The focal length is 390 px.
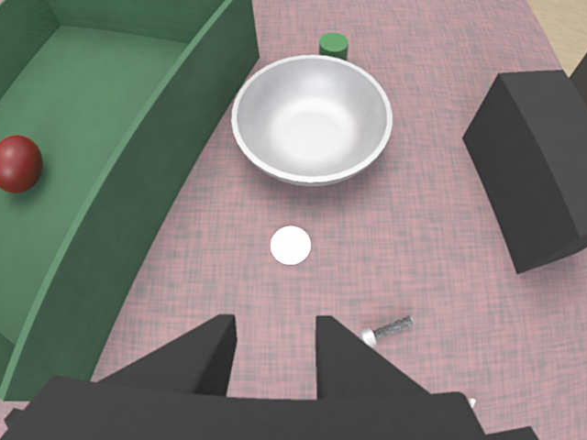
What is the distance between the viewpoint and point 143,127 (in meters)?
0.186

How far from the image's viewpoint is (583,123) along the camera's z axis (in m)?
0.178

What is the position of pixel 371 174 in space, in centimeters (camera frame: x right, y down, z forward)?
(5.0, -2.9, 24.9)

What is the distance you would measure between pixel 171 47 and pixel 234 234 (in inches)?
7.00

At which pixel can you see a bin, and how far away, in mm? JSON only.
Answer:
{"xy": [76, 123], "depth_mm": 273}

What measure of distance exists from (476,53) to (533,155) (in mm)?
157

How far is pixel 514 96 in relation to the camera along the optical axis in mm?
185

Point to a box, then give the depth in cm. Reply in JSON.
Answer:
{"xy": [546, 168], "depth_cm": 17.2}

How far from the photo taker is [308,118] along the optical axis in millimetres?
262

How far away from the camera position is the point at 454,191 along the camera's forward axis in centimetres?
24.2

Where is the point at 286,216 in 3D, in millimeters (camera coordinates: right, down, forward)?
(-4, -2, 240)

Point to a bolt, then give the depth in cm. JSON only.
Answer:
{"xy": [383, 330], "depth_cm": 20.4}

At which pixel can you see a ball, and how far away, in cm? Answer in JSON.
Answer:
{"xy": [16, 164], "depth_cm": 22.1}

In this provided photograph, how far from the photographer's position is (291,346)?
211 mm

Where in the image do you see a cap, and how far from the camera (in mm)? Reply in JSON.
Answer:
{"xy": [334, 46], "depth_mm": 260}

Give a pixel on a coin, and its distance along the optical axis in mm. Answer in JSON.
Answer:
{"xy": [290, 246], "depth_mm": 231}

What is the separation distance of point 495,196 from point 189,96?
7.81 inches

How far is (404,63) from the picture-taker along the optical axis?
0.285 meters

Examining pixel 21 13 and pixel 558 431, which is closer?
pixel 558 431

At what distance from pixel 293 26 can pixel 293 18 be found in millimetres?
10

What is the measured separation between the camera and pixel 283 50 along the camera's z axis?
294 millimetres
